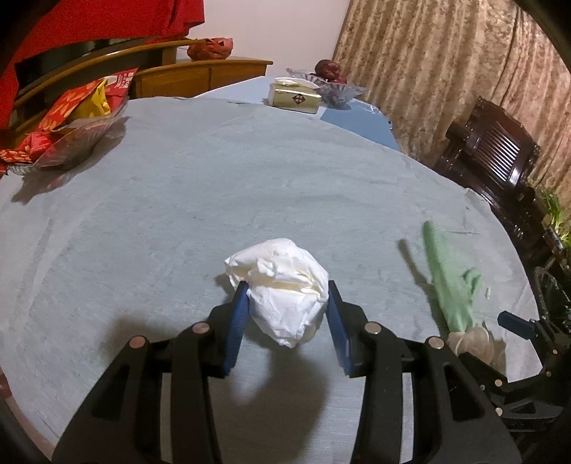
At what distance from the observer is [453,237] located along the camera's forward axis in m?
0.253

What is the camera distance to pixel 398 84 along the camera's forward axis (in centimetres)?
156.0

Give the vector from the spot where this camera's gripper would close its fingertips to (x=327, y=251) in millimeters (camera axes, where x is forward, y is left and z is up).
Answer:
(65, -36, 20)

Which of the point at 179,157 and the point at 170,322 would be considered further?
the point at 179,157

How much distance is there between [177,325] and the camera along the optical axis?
126 millimetres

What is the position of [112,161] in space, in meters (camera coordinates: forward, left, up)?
(0.235, 0.260, 0.109)

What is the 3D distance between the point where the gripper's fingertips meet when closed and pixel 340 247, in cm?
8.9

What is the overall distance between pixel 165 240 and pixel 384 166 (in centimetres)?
35.0

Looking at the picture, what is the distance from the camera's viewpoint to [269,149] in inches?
11.98

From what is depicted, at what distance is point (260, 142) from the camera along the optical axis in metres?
0.315

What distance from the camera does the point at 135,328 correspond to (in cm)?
11.5

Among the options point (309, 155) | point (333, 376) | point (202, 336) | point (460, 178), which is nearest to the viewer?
point (202, 336)

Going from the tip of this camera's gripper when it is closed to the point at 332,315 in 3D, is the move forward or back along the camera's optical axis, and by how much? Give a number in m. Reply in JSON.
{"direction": "back", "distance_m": 0.033}

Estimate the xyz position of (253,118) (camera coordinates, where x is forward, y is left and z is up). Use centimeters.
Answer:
(37.7, 6.6, 22.4)

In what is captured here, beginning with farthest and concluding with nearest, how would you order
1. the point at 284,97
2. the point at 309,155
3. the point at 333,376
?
the point at 284,97 → the point at 309,155 → the point at 333,376

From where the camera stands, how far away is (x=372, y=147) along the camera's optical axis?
1.289ft

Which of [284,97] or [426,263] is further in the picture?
[284,97]

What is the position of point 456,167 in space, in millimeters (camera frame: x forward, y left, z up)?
(996, -1024, 408)

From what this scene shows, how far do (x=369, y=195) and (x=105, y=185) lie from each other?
1.124 feet

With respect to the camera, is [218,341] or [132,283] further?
[132,283]

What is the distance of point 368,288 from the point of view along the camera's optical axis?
0.576ft

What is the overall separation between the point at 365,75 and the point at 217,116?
2167 mm

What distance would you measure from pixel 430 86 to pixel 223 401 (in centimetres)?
236.8

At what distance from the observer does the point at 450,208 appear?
0.305m

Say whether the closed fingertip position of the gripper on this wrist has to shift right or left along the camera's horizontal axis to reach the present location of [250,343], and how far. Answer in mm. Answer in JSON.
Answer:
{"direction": "left", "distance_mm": 24}

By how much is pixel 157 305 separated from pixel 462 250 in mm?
357

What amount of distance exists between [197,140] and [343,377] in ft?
1.135
